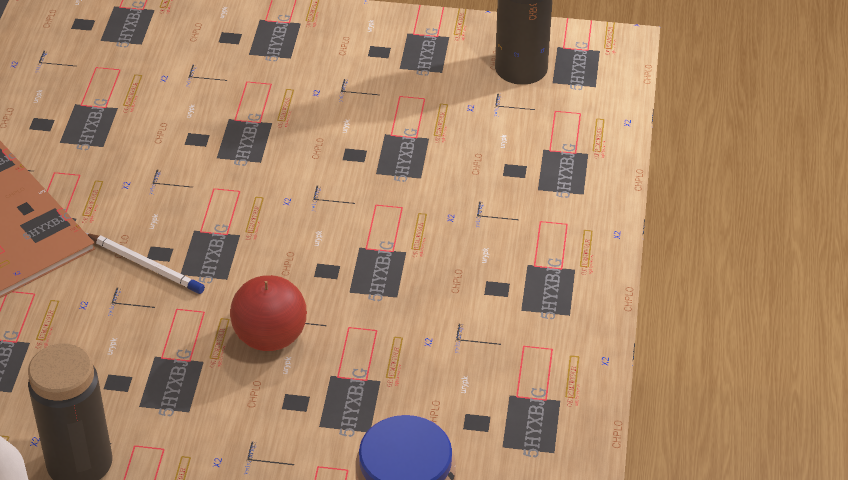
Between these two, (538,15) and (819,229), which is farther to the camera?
(819,229)

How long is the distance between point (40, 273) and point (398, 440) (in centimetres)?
50.5

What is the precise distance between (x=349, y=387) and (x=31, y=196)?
0.42 meters

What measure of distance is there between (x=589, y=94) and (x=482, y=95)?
0.392 ft

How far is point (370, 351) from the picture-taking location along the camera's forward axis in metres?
1.85

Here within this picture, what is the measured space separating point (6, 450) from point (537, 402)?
0.54m

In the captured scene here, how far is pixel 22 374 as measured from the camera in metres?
1.83

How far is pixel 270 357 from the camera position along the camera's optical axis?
184.8cm

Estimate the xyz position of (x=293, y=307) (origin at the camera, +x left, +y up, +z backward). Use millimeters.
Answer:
(125, -65, -1817)

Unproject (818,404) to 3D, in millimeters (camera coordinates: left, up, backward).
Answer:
(-582, -243, -2801)

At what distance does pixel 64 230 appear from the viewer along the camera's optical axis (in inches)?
76.90

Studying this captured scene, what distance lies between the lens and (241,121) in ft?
6.84

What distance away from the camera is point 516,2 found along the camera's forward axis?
6.722ft

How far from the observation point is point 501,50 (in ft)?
6.92

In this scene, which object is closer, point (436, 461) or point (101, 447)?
point (436, 461)

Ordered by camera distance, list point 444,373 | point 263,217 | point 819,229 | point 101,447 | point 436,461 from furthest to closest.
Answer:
point 819,229 > point 263,217 > point 444,373 > point 101,447 > point 436,461

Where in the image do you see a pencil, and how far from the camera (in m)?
(148, 263), 1.921 m

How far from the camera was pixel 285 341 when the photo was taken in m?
1.82
